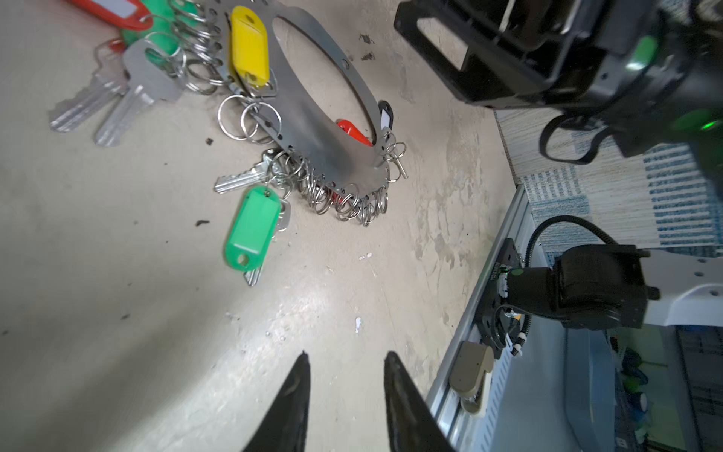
Suppose a haze effect is added that grows stronger toward the top of the picture; which of the green tag seen at [252, 232] or the red tag seen at [114, 16] looks hazier? the red tag
Suppose the image were accidentally flipped horizontally. Would the red tag seen at [114, 16] then show up to the right or left of the green tag seen at [252, 232]? right
To tow the green tag seen at [252, 232] closer to the centre of the photo, which side of it should the rope be tied to, right or left? right
Nudge the yellow tag seen at [249, 38] a little leftward in the picture: are the red tag seen at [114, 16] and the yellow tag seen at [249, 38] then further apart or closer together? closer together
